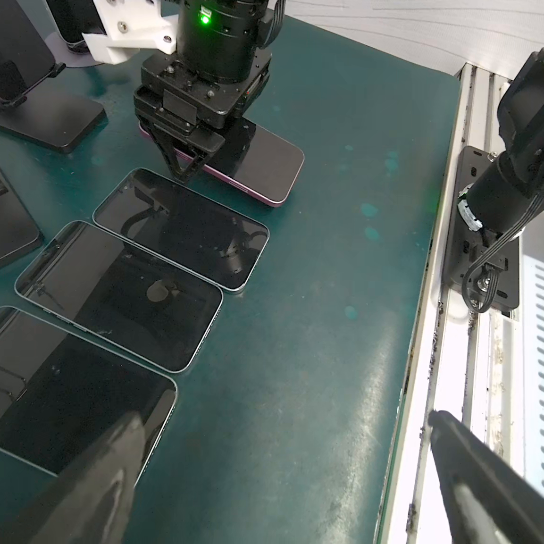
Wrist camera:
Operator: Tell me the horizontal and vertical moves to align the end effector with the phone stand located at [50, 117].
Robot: left: 23.9 centimeters, up: 5.6 centimeters
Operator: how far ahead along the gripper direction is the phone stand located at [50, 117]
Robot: around 29.3 centimeters
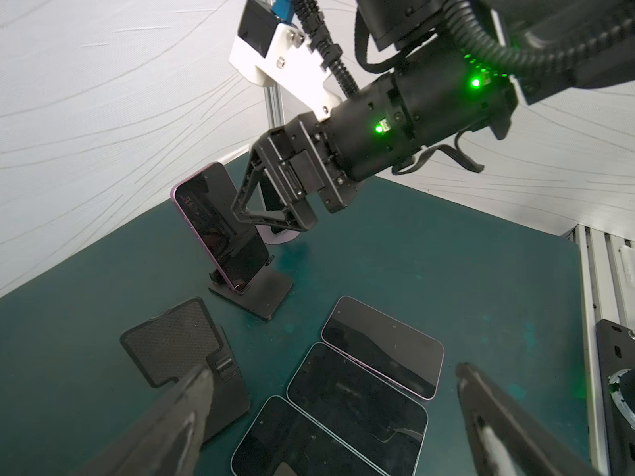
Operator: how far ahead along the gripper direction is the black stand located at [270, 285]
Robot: around 26.1 centimeters
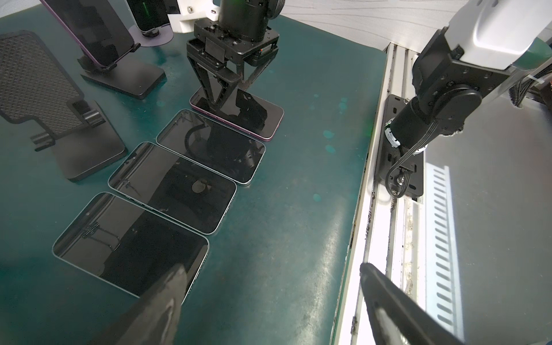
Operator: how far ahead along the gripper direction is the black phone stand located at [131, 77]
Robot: around 29.4 centimeters
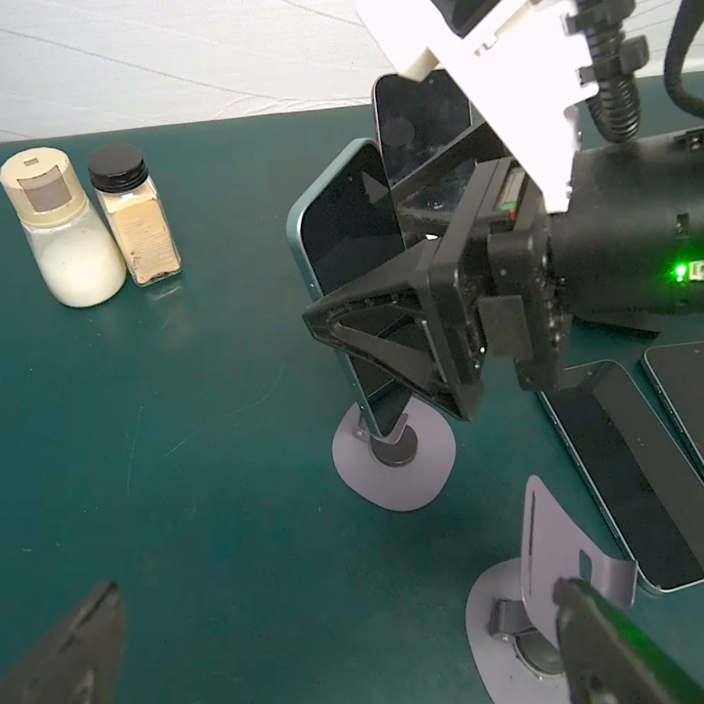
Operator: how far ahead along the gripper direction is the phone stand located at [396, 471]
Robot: around 19.7 centimeters
